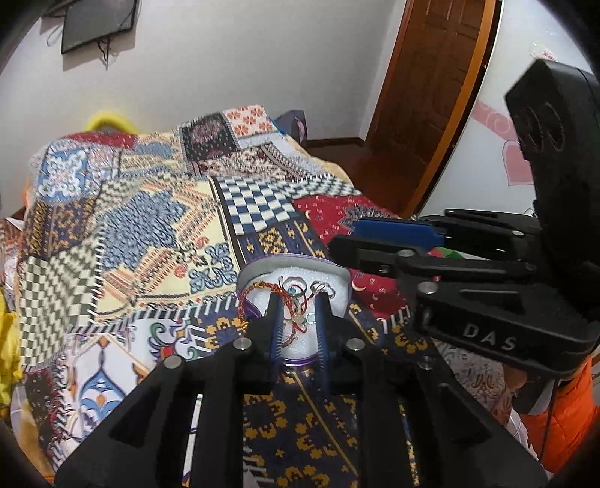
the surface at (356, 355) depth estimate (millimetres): 72
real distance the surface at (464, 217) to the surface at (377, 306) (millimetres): 124
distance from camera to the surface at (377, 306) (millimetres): 213
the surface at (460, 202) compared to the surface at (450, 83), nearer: surface at (460, 202)
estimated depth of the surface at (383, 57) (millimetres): 1410
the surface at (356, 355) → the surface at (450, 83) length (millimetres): 1858
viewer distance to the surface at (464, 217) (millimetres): 123
